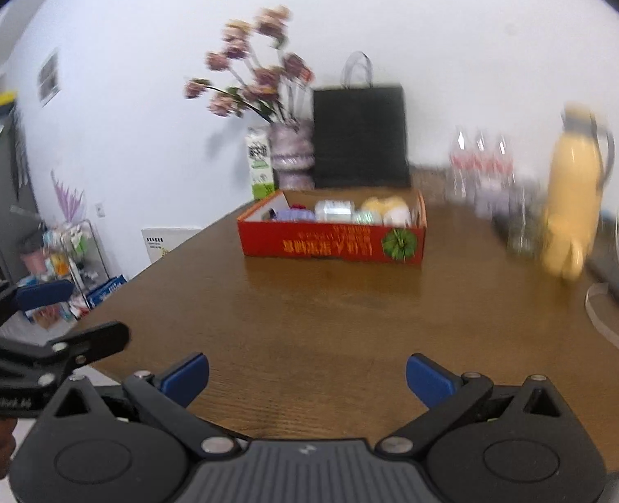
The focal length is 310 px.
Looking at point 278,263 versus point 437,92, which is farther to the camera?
point 437,92

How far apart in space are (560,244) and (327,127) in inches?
24.92

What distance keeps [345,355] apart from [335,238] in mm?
230

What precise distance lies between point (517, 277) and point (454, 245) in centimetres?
14.8

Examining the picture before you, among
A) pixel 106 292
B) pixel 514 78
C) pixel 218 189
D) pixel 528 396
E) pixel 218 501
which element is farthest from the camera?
pixel 106 292

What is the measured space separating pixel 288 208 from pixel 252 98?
0.372 m

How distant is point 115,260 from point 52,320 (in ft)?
3.047

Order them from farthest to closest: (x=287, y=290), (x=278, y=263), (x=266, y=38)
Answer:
1. (x=266, y=38)
2. (x=278, y=263)
3. (x=287, y=290)

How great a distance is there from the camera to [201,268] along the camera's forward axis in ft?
1.805

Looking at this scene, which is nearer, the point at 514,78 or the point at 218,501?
the point at 218,501

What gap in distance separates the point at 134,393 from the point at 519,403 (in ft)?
0.348

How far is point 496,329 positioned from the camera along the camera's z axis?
0.325m

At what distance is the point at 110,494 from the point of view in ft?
0.102

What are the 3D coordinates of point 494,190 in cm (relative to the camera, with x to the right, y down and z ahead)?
(47.3, -16.7, 67.1)

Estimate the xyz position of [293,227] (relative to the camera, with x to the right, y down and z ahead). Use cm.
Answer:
(-2.7, -4.1, 51.8)

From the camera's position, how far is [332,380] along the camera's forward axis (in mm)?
288

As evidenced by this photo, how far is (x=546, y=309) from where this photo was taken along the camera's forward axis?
1.119 feet

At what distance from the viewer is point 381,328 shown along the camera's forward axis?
1.165 feet

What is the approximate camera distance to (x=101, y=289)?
1.538 metres

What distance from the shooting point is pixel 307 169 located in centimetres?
87.9

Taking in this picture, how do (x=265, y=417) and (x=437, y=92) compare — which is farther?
(x=437, y=92)

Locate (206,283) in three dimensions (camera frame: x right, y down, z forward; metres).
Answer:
(-0.174, 0.052, 0.496)

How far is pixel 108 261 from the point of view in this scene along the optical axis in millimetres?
1669
